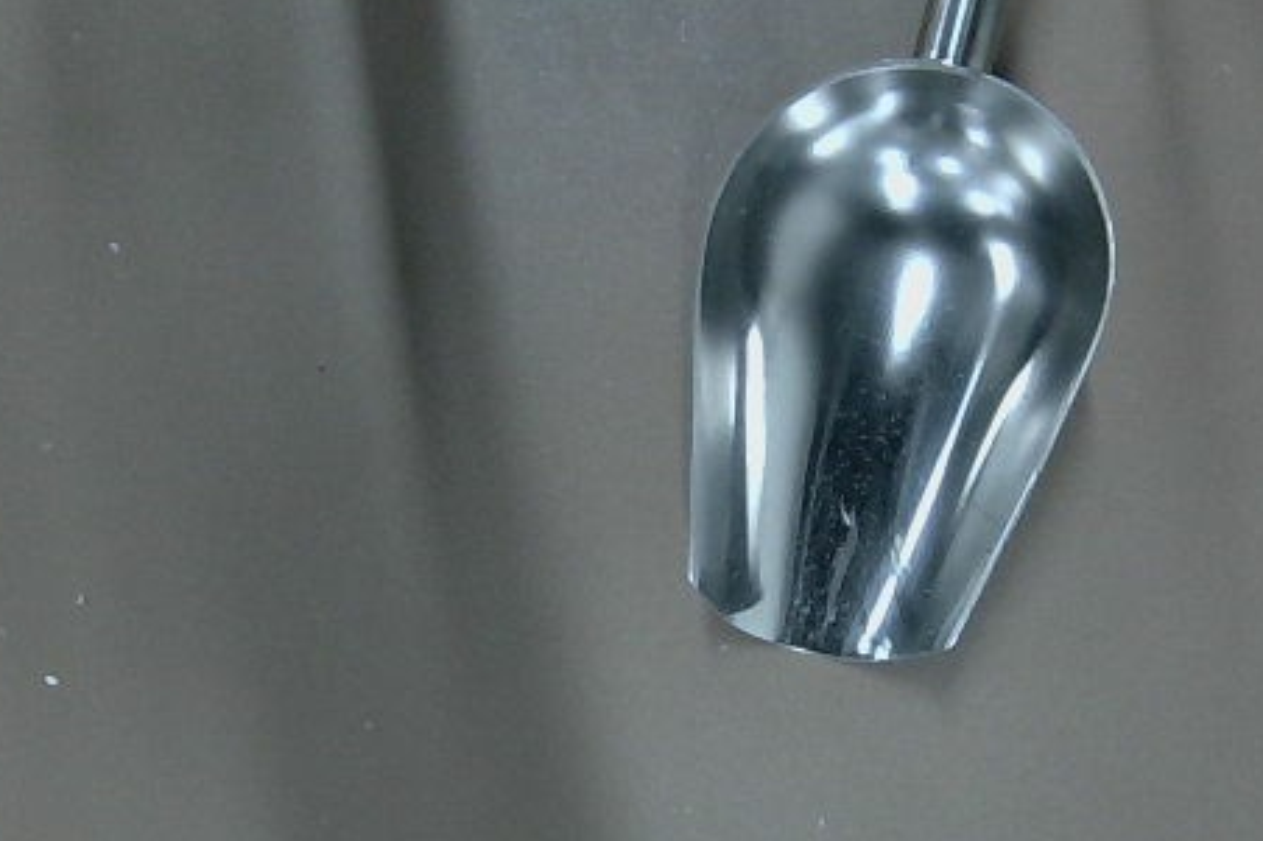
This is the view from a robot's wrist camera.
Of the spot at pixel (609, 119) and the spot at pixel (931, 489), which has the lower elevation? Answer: the spot at pixel (609, 119)
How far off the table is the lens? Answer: around 34.5 cm
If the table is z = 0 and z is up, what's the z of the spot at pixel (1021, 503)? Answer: around 1.7 cm
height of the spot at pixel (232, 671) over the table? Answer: around 0.0 cm
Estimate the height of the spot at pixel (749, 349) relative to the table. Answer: around 2.4 cm
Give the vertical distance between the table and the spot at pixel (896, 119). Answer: around 3.2 cm
